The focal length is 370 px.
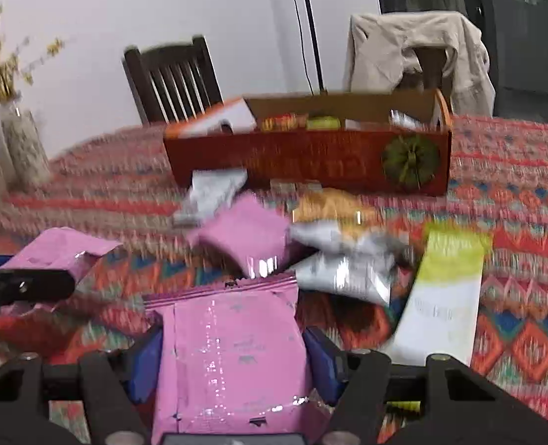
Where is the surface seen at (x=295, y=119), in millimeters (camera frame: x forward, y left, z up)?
(553, -35, 159)

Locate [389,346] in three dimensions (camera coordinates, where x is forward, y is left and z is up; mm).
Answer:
(170, -59, -61)

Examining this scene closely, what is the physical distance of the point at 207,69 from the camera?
4.088 feet

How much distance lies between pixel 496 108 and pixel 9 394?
7.505 feet

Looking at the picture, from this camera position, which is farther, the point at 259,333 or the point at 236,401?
the point at 259,333

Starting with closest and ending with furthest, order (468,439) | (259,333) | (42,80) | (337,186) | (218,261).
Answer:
(468,439) → (259,333) → (218,261) → (337,186) → (42,80)

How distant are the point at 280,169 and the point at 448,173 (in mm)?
175

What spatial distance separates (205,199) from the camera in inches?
14.71

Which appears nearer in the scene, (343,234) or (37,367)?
(37,367)

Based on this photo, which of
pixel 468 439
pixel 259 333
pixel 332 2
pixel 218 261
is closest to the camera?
pixel 468 439

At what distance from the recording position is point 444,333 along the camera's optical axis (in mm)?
171

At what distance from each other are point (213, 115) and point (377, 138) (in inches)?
10.87

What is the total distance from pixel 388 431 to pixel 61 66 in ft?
3.196

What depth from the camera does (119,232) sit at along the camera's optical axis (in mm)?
368

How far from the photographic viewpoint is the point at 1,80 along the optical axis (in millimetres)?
519

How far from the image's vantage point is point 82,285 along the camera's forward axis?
0.287 metres

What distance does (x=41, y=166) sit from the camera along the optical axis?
1.995ft

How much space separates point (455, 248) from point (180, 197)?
0.312 m

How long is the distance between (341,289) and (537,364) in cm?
12.8

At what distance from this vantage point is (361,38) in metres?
1.180

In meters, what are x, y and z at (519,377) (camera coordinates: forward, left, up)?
(0.153, -0.135, -0.079)

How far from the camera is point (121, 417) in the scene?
5.8 cm

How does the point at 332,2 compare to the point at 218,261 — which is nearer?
the point at 218,261
